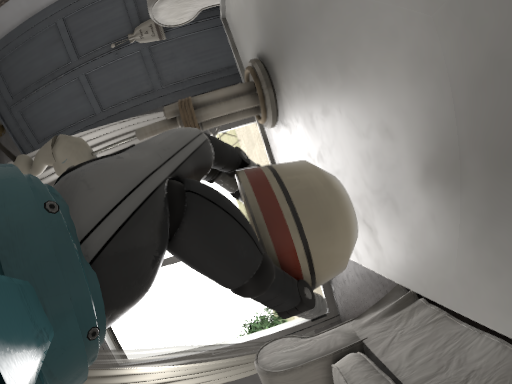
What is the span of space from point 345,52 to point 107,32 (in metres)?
1.927

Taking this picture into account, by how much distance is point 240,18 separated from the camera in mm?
433

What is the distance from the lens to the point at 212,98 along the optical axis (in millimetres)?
420

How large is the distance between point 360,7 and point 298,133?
0.225 meters

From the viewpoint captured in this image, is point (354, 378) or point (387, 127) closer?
point (387, 127)

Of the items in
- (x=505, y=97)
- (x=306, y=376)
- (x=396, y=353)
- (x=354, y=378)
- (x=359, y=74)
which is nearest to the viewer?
(x=505, y=97)

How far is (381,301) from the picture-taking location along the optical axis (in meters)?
0.885

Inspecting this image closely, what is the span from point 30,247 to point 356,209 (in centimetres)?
25.4

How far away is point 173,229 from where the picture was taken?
83mm

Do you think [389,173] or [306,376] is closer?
[389,173]

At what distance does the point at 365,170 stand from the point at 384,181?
27 millimetres

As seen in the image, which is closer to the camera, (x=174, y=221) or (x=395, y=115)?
(x=174, y=221)

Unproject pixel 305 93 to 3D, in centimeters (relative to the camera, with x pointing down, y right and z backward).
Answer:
(-11.2, 5.6, -27.7)

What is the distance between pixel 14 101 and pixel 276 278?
8.072ft

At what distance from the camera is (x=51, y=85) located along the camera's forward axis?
144.4 cm

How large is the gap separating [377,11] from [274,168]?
0.117m

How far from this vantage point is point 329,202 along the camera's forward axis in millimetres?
133

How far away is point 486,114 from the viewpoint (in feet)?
0.255

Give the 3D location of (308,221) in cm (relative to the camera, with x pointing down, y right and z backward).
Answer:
(1.5, 2.6, -12.8)

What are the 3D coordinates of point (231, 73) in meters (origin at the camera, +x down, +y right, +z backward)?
(-0.923, -0.191, -1.880)

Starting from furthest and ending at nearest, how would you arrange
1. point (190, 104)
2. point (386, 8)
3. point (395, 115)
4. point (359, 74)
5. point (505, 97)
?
point (190, 104) → point (359, 74) → point (395, 115) → point (386, 8) → point (505, 97)

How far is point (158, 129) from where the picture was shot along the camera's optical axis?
0.434 meters

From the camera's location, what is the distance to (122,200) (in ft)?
0.207
